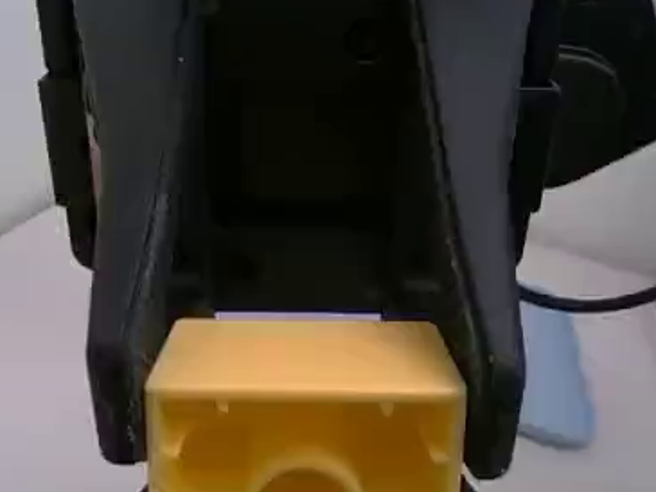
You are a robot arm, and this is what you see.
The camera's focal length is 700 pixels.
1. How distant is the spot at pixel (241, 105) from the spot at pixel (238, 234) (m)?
0.027m
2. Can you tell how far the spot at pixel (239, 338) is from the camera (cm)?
8.0cm
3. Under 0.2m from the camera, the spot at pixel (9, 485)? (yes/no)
no
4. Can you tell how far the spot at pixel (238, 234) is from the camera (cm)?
14.5cm
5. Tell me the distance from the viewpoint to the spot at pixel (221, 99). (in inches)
5.3in
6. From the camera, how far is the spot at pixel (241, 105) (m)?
0.135m
